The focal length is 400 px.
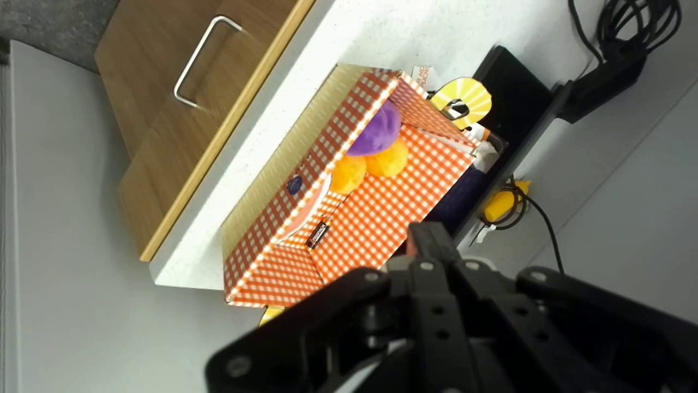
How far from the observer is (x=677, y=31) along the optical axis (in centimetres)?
70.5

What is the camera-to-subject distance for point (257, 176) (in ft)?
1.424

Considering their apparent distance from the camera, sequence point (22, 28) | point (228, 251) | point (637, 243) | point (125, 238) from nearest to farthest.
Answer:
1. point (228, 251)
2. point (125, 238)
3. point (637, 243)
4. point (22, 28)

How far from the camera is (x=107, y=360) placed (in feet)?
1.392

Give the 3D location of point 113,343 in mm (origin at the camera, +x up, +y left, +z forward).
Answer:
(-162, 263, 444)

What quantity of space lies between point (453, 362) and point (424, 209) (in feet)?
1.323

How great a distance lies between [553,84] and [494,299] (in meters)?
0.656

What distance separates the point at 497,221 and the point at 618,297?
67.4 cm

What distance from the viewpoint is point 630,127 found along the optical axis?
71.9 cm

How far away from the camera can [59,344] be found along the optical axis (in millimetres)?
406

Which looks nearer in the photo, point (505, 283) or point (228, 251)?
point (505, 283)

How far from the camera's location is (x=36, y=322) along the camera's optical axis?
1.339ft

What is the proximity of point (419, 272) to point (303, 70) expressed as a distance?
31.3 cm

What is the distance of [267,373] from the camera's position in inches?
3.36

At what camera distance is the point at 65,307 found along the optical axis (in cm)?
44.0

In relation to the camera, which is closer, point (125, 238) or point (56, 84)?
point (125, 238)

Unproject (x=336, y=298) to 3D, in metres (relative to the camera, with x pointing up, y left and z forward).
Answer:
(-0.028, 0.004, 0.110)
